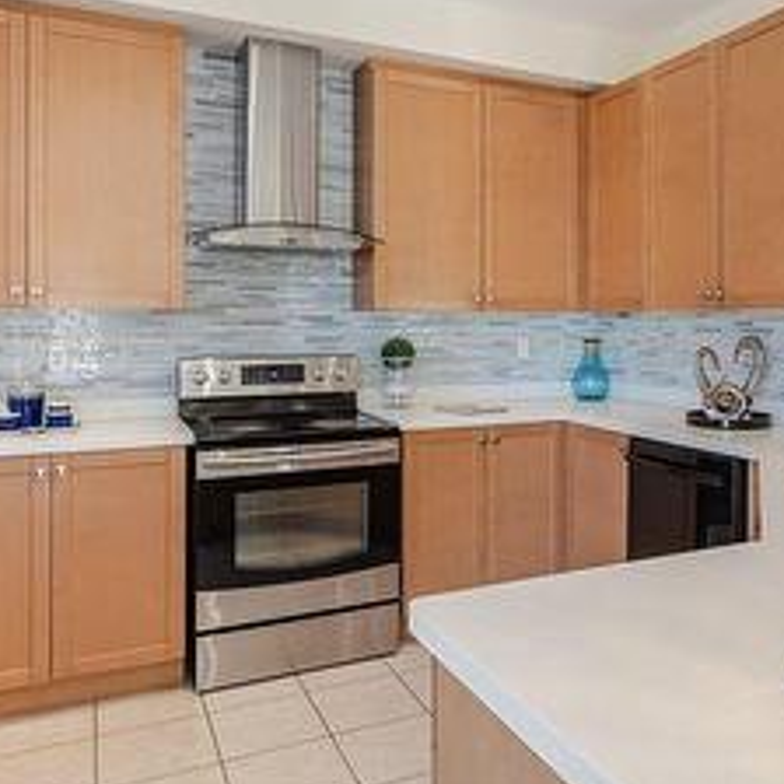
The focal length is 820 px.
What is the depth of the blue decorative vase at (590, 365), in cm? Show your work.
Edges: (591, 336), (591, 402)
Actual size ≈ 32.4 cm
Size in the image = 402 − 336 = 66 px
Distance = focal length × actual size / size in the image = 820 × 32.4 / 66 = 402.5 cm
